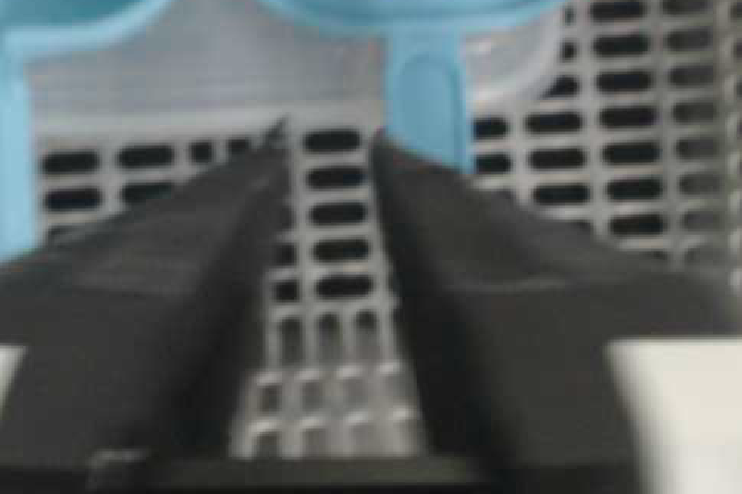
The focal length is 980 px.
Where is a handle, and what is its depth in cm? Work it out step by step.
Position in the image: (424, 70)
Opposite edges: (388, 105), (465, 100)
Size in pixels = sqrt((465 - 388)**2 + (105 - 100)**2) = 77 px
Actual size ~ 2.4 cm
Depth = focal length * actual size / size in pixels = 980 * 2.4 / 77 = 30.5 cm
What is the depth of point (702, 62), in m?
0.377
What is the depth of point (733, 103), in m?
0.362
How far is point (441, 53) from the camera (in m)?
0.310
